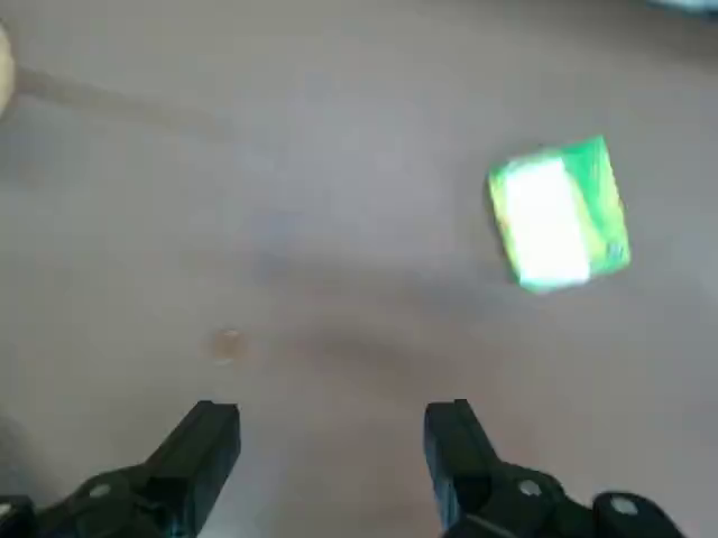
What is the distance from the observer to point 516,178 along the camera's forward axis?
0.414 metres

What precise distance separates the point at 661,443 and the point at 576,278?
257mm

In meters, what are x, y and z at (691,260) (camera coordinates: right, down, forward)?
(0.365, -0.014, 0.476)

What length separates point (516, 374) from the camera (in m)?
0.490

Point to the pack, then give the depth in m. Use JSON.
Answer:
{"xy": [558, 213], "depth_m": 0.414}

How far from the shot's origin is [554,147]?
1.505ft

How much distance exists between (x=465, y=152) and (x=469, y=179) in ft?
0.094

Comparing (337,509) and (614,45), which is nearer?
(614,45)

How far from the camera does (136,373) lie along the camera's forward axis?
48.4 cm

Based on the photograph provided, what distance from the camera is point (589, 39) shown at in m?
0.445

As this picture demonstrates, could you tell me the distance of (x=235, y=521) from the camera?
508 millimetres

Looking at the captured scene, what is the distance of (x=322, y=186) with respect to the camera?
461mm

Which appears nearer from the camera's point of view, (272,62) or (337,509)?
(272,62)

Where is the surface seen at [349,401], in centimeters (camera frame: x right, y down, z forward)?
(-1.5, 14.5, 49.2)

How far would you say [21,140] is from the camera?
17.74 inches

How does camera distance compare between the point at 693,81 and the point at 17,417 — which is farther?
the point at 17,417

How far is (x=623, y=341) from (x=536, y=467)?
17.7 cm

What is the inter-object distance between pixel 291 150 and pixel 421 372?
28.1 centimetres
